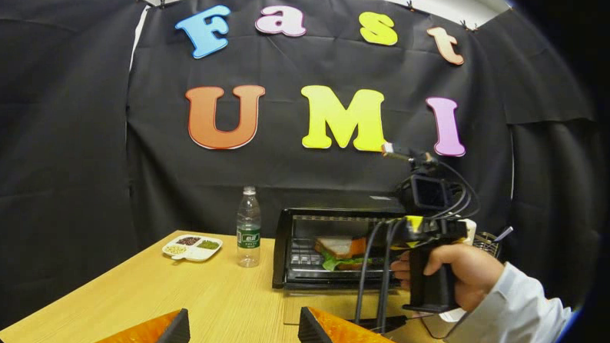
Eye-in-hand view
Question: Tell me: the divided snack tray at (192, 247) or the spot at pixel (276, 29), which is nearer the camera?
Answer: divided snack tray at (192, 247)

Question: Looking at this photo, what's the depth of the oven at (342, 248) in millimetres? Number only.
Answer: 483

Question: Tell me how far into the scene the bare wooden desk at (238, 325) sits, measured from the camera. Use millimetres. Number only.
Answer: 300

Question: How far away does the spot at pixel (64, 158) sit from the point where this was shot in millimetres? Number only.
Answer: 501

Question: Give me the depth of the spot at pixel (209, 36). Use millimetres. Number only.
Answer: 875

